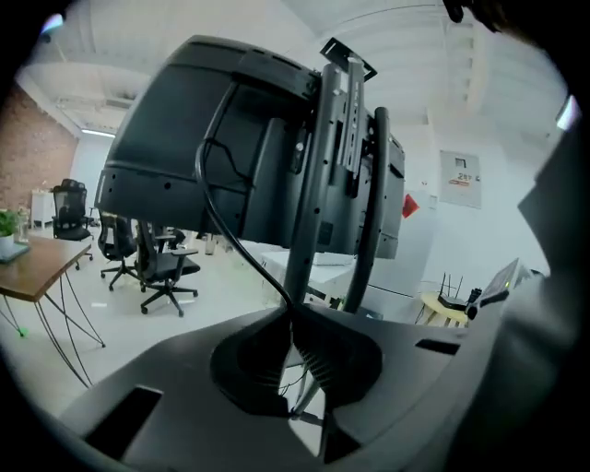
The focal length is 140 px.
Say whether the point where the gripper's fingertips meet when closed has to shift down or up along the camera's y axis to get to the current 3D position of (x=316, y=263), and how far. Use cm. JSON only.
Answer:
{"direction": "down", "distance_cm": 18.2}

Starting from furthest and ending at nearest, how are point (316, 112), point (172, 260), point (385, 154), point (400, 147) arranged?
point (172, 260) > point (400, 147) > point (385, 154) > point (316, 112)

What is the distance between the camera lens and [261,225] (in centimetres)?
30.7

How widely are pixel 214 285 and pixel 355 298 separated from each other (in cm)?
198.6

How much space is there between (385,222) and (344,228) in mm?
308

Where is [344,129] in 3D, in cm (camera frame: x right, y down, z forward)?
(13.6, -27.3, 30.3)

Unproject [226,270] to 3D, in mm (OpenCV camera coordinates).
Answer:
(-1198, 677, 2342)

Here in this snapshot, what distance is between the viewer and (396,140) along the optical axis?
424mm

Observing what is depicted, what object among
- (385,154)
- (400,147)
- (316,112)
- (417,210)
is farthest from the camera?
(417,210)

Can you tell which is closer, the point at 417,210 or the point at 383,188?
the point at 383,188

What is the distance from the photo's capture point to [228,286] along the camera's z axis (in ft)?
6.024

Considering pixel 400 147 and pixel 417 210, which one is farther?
pixel 417 210

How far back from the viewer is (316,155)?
0.237 metres

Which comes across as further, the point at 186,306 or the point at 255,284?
the point at 255,284

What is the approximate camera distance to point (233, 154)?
0.286 meters

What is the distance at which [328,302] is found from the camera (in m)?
1.862

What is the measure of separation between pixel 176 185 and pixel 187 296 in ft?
5.592

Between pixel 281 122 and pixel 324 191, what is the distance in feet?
0.735

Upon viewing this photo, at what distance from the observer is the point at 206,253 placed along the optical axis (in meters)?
2.858

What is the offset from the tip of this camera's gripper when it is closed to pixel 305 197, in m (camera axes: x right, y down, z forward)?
(0.016, -0.117, 0.134)

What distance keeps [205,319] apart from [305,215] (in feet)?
4.912

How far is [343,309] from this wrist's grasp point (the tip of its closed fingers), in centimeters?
35.0

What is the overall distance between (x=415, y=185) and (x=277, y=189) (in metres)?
1.475

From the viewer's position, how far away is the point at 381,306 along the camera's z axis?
1.012 meters

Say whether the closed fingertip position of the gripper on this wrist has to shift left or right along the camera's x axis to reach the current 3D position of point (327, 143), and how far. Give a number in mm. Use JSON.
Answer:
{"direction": "right", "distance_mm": 60}

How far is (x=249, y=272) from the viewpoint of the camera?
8.210 ft

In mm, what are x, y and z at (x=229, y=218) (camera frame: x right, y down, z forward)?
(-141, -32, 294)
